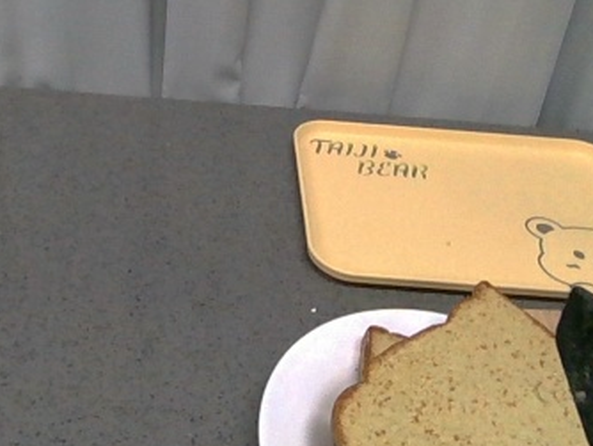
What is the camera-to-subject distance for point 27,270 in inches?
19.53

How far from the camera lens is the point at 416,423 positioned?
0.36 metres

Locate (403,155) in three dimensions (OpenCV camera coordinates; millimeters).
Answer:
(101, -65, 700)

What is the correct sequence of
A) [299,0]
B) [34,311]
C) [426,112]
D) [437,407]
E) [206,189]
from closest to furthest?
[437,407], [34,311], [206,189], [299,0], [426,112]

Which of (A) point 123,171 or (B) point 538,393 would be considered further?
(A) point 123,171

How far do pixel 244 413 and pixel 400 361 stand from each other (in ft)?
0.33

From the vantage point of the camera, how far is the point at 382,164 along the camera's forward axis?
68.2 centimetres

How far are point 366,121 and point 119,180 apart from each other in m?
0.27

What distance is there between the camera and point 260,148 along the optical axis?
0.68 metres

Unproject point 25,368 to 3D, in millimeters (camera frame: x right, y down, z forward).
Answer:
(-167, 91, 426)

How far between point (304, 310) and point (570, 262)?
0.759ft

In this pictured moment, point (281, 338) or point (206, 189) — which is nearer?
point (281, 338)

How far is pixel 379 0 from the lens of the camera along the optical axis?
68.7 centimetres

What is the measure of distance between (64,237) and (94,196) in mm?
60

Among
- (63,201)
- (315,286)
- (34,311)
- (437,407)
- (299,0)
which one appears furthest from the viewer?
(299,0)

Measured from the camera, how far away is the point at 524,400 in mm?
379

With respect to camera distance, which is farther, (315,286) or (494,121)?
(494,121)

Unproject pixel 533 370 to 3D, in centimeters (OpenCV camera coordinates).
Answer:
(12.1, 7.5, 39.2)

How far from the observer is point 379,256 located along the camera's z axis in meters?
0.57

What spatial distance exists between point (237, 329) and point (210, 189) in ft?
0.55

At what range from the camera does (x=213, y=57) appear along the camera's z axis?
2.328ft

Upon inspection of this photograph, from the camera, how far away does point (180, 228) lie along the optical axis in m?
0.56

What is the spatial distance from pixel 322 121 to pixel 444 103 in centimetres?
14.7
